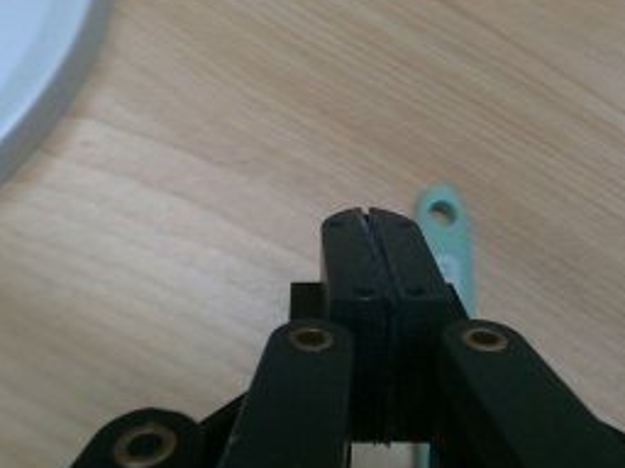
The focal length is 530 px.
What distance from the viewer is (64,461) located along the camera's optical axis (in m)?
0.125

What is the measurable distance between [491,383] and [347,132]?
0.106m

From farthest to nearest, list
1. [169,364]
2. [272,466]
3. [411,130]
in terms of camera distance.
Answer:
[411,130] > [169,364] > [272,466]

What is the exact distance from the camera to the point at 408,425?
7.9cm

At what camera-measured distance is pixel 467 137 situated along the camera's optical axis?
15.7cm

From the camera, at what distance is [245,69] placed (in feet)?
0.531

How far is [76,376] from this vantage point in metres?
0.131

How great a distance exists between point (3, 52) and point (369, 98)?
10.6 cm

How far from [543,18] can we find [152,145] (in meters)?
0.133

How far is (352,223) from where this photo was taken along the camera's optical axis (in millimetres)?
105

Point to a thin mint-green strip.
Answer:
[443, 247]

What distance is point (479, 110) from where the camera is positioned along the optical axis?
0.160 metres

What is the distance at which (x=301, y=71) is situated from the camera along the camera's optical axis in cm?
16.3

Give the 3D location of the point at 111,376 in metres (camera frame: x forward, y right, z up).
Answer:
(0.132, -0.049, -0.035)

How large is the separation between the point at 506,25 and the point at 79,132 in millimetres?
138

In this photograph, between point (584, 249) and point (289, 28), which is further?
point (289, 28)

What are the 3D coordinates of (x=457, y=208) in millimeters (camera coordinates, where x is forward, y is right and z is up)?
(144, 40, 7)
